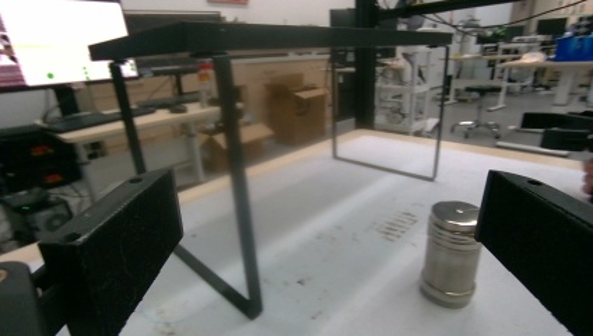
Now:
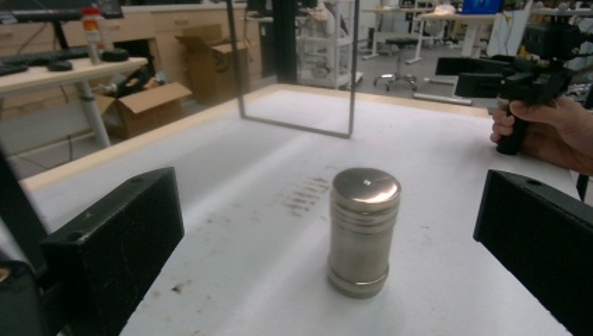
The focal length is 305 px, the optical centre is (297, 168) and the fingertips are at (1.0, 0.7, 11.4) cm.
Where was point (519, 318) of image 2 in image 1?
out of view
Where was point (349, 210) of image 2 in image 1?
[445, 230]
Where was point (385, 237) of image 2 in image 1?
[474, 255]
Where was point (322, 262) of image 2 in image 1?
[415, 277]
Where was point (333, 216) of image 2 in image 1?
[430, 235]
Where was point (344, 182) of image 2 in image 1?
[440, 209]
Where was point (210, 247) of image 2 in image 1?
[322, 256]
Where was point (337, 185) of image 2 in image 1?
[434, 211]
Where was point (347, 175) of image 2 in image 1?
[442, 205]
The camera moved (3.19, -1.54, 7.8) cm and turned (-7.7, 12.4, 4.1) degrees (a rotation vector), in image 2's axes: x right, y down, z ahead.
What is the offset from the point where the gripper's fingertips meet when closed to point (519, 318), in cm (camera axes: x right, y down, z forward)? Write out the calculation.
In image 1: out of view, so can't triangulate
Depth ≈ 18.7 cm
Right of the camera ≈ 13.8 cm
Down from the camera ≈ 9.3 cm
From the fingertips = (right, down, depth) − fingertips = (13.8, 9.3, 18.7) − (1.0, 0.7, 11.4) = (12.8, 8.6, 7.3) cm
Between the fingers? no
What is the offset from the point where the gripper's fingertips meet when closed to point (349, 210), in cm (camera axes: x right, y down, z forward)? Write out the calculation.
In image 1: (445, 230)
Lens distortion: small
Without the rotation = (445, 230) rotated by (7.7, -12.4, -4.1) degrees = (371, 178)
Shift in y = 178 − 210 = -32 px
Pixels from centre = 178 − 168 = 10 px
Depth = (focal length × move down − pixels from centre × move ahead) ÷ shift = (305 × (-1.54) − 10 × 7.8) ÷ (-32) = (-469.7 − 78) ÷ (-32) = -547.7 ÷ (-32) = 17.1 cm
Right of the camera = (x − centre x) × depth ÷ focal length = (349 − 297) × 17.1 ÷ 305 = 2.9 cm
Down from the camera = (y − centre y) × depth ÷ focal length = (210 − 168) × 17.1 ÷ 305 = 2.4 cm
From the fingertips = (right, down, depth) − fingertips = (2.9, 2.4, 17.1) − (1.0, 0.7, 11.4) = (1.9, 1.7, 5.7) cm
Between the fingers? no
